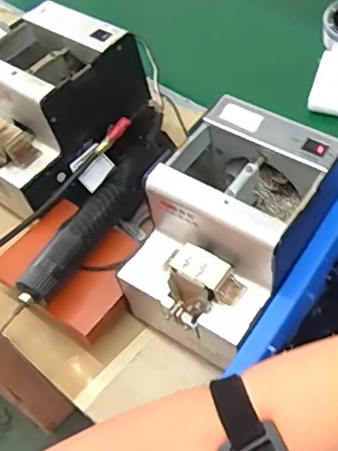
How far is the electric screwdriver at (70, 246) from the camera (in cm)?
51.9
